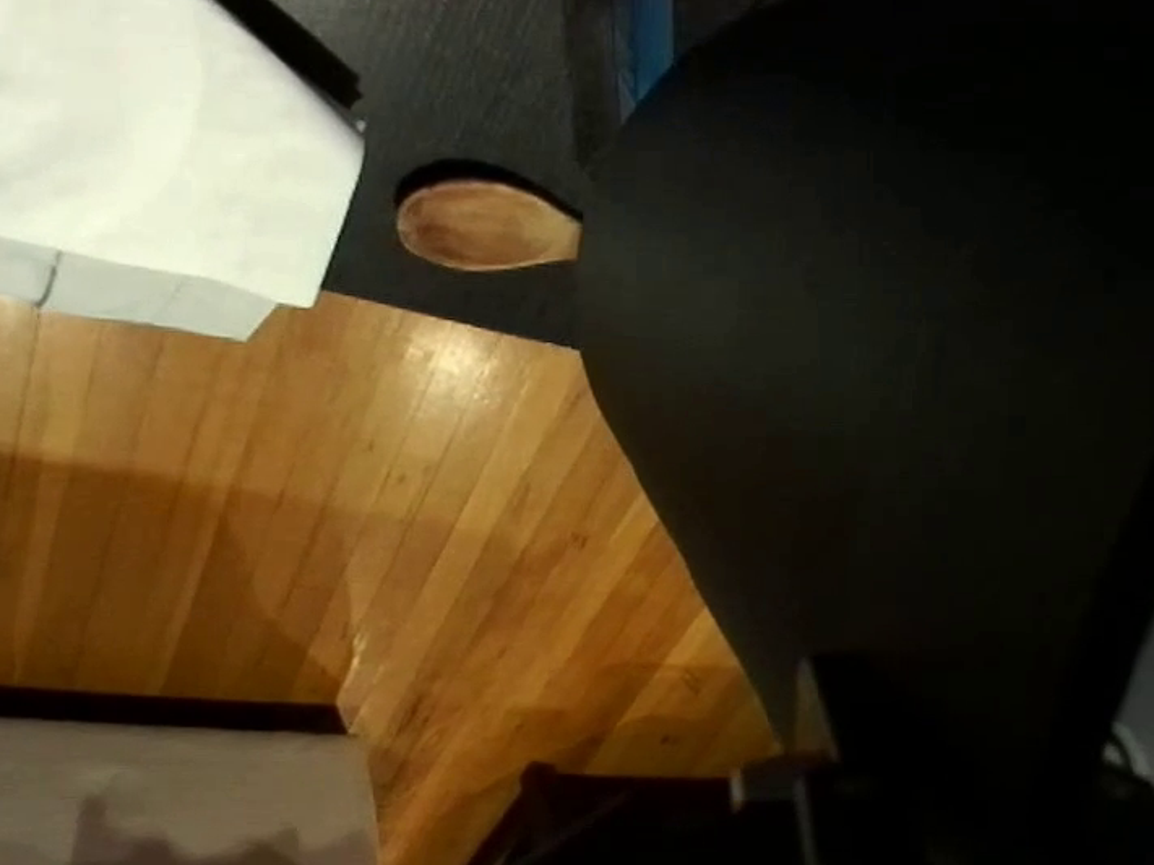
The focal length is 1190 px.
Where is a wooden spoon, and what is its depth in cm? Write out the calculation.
Pixel: (482, 226)
Edges: (489, 180), (489, 270)
Span in pixels = 270 - 180 = 90 px
Real span ≈ 4.2 cm
Depth = focal length · real span / span in pixels = 1190 · 4.2 / 90 = 55.5 cm
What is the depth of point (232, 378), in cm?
142.8
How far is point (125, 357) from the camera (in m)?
1.367
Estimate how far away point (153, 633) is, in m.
1.717
